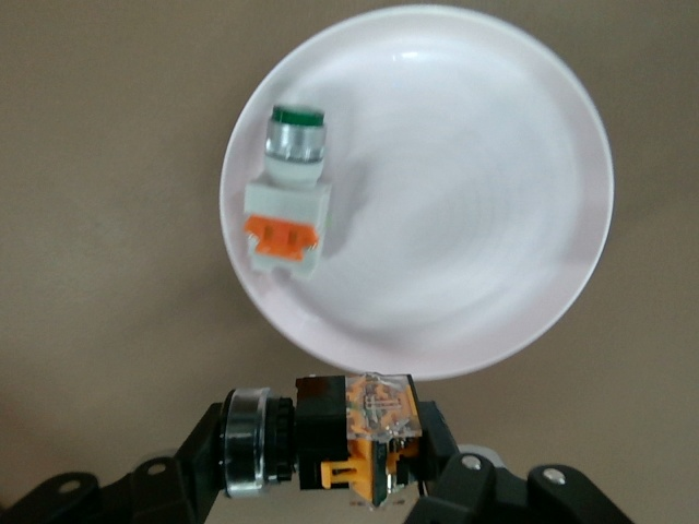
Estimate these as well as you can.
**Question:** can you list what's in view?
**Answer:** there's a pale plate, two push-button switch parts, and a black gripper, all over a brownish surface.

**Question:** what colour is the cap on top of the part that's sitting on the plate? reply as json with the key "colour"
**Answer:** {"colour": "green"}

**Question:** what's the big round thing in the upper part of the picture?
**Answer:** it's a plate.

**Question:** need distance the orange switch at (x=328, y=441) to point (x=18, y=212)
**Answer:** My estimate is 23.5cm.

